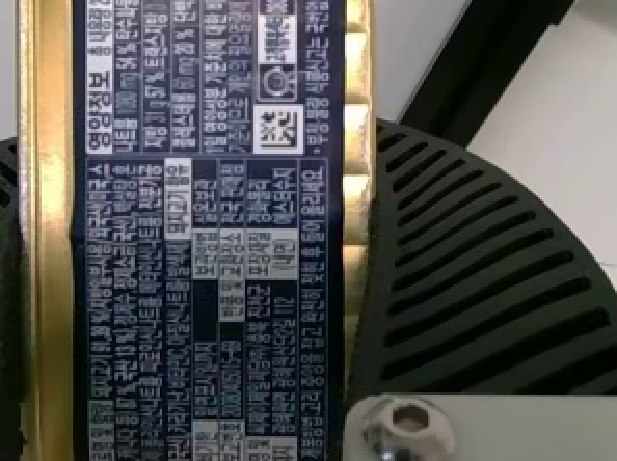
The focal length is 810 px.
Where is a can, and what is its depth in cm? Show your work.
Pixel: (208, 200)
Edge pixels: (21, 200), (372, 200)
Size in the image = 372 − 21 = 351 px
Actual size ≈ 4.6 cm
Depth = focal length × actual size / size in the image = 810 × 4.6 / 351 = 10.6 cm
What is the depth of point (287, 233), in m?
0.105
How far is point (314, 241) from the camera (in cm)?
10.6
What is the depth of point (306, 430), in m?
0.108
